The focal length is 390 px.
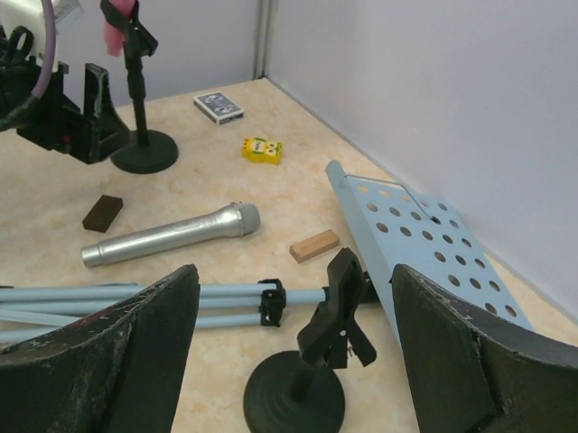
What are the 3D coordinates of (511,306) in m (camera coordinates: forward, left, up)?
(0.541, -0.319, -0.129)

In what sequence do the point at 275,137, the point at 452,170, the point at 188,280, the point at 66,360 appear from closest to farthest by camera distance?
the point at 66,360, the point at 188,280, the point at 452,170, the point at 275,137

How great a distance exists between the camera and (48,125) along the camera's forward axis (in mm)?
398

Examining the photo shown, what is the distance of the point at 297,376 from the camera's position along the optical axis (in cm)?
37.9

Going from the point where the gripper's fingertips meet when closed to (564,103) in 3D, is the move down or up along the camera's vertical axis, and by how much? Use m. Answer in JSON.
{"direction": "up", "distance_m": 0.172}

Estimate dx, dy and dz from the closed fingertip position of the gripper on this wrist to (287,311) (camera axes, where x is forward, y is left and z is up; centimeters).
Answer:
(35.1, 0.4, -10.1)

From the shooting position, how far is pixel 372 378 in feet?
1.480

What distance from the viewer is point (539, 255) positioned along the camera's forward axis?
1.941 ft

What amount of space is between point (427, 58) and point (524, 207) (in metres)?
0.285

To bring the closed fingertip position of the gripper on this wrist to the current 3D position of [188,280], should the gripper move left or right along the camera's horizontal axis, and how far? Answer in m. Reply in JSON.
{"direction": "left", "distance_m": 0.037}

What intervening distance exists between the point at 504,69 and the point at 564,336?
1.282 feet

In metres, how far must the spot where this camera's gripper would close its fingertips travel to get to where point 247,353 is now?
0.337

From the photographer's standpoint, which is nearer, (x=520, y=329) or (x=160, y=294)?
(x=520, y=329)

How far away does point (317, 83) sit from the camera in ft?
2.801

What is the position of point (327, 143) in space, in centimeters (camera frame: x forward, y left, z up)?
(78.7, -7.8, 14.7)

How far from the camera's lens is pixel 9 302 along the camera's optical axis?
414 mm

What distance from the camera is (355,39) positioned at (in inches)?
28.82

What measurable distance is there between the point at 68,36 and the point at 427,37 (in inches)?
24.14

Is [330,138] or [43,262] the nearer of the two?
[43,262]

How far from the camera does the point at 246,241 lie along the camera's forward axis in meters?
0.575

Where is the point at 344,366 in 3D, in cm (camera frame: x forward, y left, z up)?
(26.0, -3.8, -10.1)

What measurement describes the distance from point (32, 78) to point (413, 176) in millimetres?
602

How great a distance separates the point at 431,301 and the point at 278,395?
34.5 centimetres

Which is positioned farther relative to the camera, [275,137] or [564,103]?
[275,137]

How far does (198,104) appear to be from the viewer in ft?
2.615

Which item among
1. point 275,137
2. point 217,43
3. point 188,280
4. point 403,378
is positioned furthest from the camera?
point 217,43

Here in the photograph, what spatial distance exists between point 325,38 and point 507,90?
1.265ft
